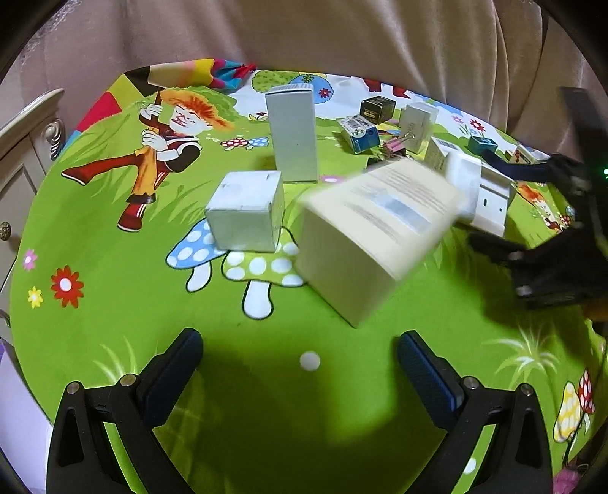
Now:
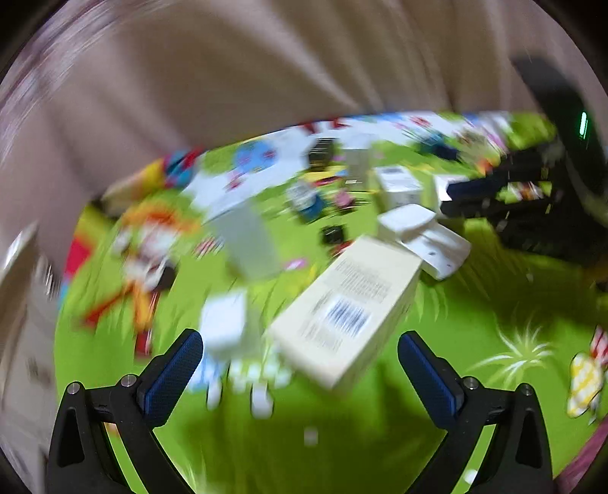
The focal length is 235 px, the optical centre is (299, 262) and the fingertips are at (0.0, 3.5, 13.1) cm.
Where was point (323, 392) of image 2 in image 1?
[336, 313]
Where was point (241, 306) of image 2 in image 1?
[277, 182]
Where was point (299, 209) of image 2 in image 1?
[349, 136]
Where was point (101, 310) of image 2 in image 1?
[101, 167]
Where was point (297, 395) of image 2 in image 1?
[304, 305]
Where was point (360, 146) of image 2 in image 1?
[423, 109]
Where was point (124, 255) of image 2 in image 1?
[147, 125]
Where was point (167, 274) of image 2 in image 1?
[186, 155]
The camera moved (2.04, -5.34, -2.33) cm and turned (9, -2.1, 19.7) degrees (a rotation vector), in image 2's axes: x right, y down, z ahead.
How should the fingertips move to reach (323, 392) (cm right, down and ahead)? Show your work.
In image 1: (336, 313)
Lens distortion: too large to triangulate
Estimated depth ≈ 14.2 cm
Right of the camera ≈ 1.6 cm
Down from the camera ≈ 8.8 cm
Offset = (right, down, depth) - fingertips = (1.6, 8.8, 14.2) - (0.0, 3.5, 13.1) = (1.6, 5.3, 1.1) cm
Between the fingers? no
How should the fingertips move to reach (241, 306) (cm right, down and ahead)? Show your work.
In image 1: (277, 182)
Lens distortion: small
With the camera's turn undone = (277, 182) rotated by (-9, 2.1, -19.7) degrees = (268, 231)
Disparity in y = 231 - 306 = -75 px
Pixels from centre = 231 - 262 = -31 px
Depth = (focal length * move down - pixels from centre * move ahead) / disparity = (235 * (-5.34) - (-31) * (-2.33)) / (-75) = (-1254.9 - 72.23) / (-75) = -1327.13 / (-75) = 17.7 cm
Right of the camera ≈ -4.5 cm
Down from the camera ≈ 3.4 cm
Offset = (right, down, depth) - fingertips = (-4.5, 3.4, 17.7) - (0.0, 3.5, 13.1) = (-4.5, -0.1, 4.6) cm
Between the fingers? no
